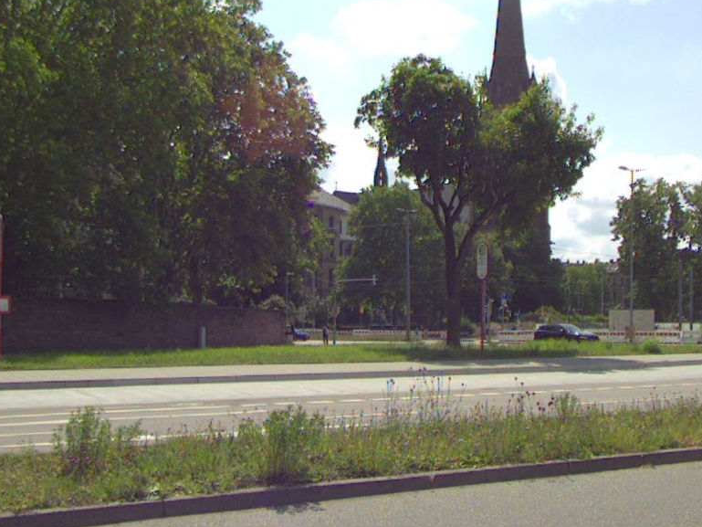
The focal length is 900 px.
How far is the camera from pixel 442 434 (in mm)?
8166

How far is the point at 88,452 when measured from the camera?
712cm

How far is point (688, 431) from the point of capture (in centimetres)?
995

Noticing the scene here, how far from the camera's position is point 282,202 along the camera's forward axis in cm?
4547

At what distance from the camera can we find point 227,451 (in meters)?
7.81

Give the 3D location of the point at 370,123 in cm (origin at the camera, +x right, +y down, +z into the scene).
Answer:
(67, -500, 3388)

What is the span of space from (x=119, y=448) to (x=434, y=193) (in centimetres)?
2886

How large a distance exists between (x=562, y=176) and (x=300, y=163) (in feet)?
60.8

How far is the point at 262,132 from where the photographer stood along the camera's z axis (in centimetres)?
4728

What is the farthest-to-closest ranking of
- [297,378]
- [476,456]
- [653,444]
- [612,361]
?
[612,361], [297,378], [653,444], [476,456]

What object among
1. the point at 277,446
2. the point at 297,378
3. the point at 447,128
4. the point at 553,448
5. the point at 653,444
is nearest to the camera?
the point at 277,446

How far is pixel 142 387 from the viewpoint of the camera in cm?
1786

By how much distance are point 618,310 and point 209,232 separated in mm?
47688

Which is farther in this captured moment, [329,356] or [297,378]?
[329,356]

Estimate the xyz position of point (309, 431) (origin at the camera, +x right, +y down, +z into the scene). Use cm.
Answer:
(-38, 147, 807)

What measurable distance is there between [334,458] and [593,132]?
28634 millimetres

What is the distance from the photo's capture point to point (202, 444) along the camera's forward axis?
7.48 m

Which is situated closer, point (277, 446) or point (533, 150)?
point (277, 446)

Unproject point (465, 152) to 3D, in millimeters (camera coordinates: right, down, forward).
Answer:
(4169, -3892, 33698)

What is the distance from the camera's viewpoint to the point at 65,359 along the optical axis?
21891mm

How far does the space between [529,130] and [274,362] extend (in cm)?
1542

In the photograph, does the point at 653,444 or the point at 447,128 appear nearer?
the point at 653,444

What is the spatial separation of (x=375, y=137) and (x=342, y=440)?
27022 mm
